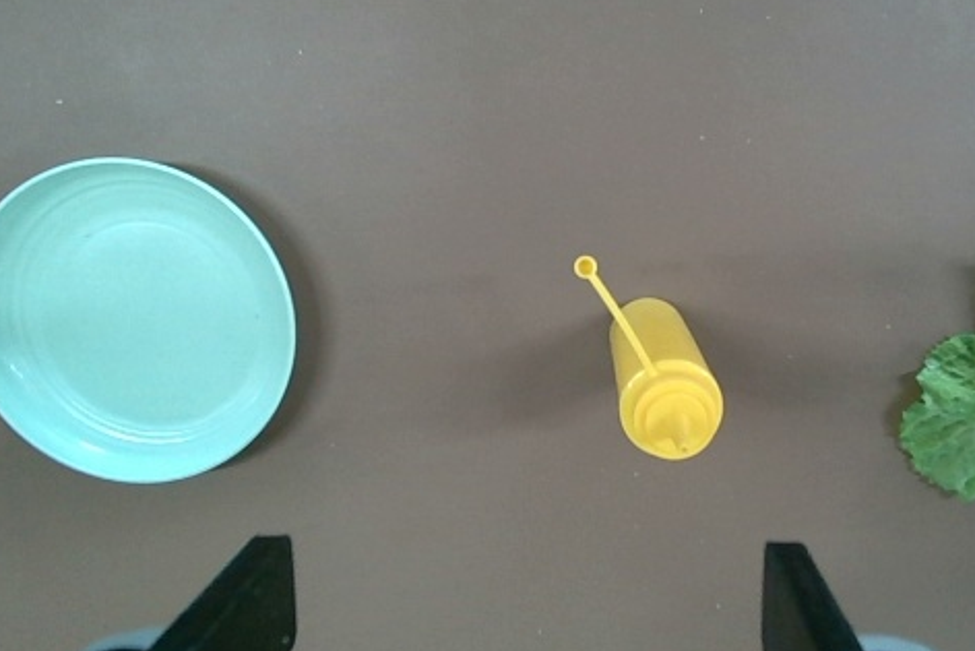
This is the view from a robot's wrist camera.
Should a person facing the camera turn right to look at the yellow squeeze bottle at column 670, row 389?
A: no
B: yes

A

From which side should air be blown at the mint green plate at column 127, row 315 to move it toward the photo's middle, right or left?
A: right
B: left

B

